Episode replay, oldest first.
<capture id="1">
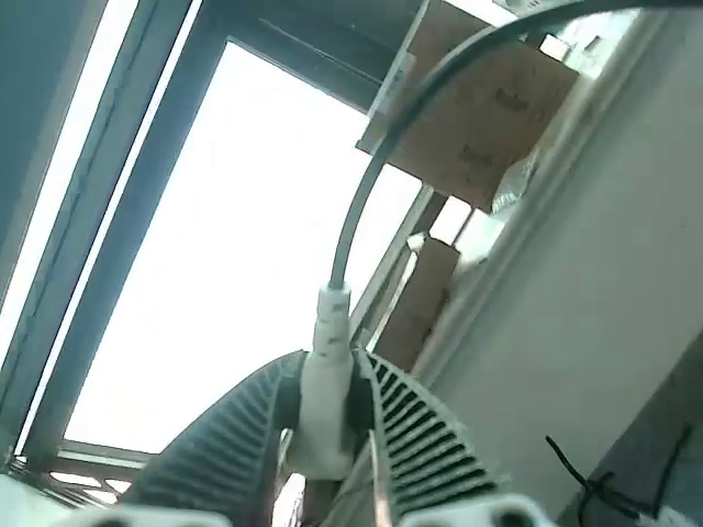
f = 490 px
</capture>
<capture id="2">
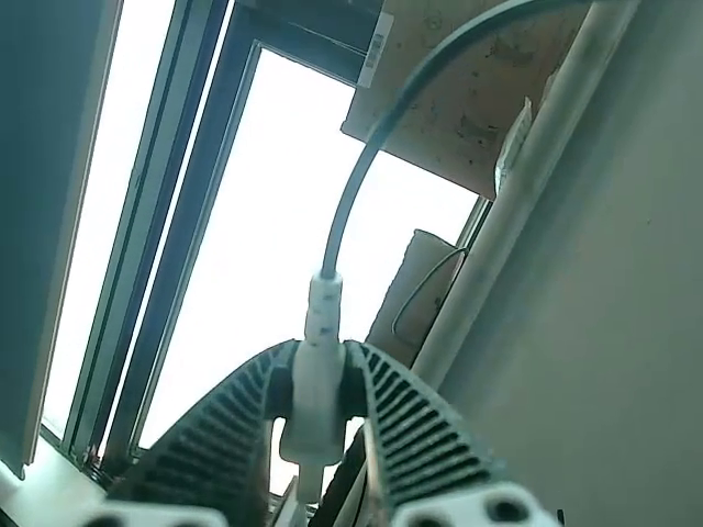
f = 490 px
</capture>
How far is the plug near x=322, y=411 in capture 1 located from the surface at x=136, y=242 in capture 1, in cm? about 71.3 cm
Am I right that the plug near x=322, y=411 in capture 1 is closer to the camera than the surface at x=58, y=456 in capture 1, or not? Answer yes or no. yes
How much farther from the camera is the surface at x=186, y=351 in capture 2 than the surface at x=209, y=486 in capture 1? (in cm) 61.1 cm
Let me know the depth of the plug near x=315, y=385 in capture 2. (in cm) about 11.6 cm
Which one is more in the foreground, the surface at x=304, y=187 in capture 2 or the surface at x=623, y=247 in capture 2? the surface at x=623, y=247 in capture 2
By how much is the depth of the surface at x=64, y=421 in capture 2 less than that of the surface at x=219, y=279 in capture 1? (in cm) 13.2 cm
